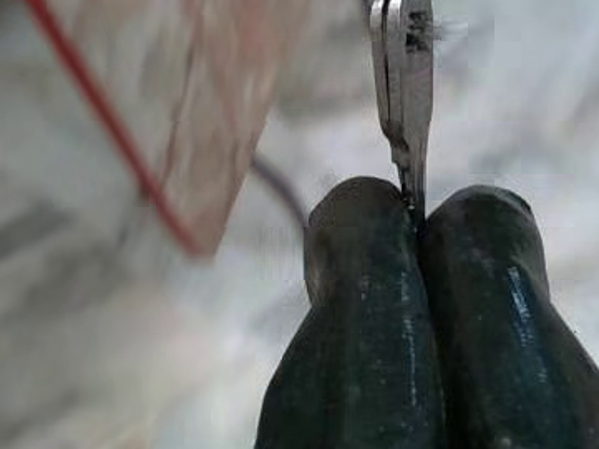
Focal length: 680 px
Can you tell how far the point at (165, 408) is from the camera? Answer in centimeters.
87.8cm
Along the optical axis, what's the offset from the point at (206, 206) to the point at (60, 214)? Answer in centimeters.
37.3cm
What's the depth to the point at (88, 207)? Answer in centimeters.
105.3cm
Based on this photo, what's the distance between the point at (88, 207) and the point at (279, 289)? Answer in centimeters.
33.0cm
depth from camera for the point at (279, 289)
Answer in centimeters.
94.3cm
what depth is the point at (564, 128) at
Answer in centimeters.
104.1cm
depth from camera for the point at (107, 262)
Answer in centimeters.
99.7cm
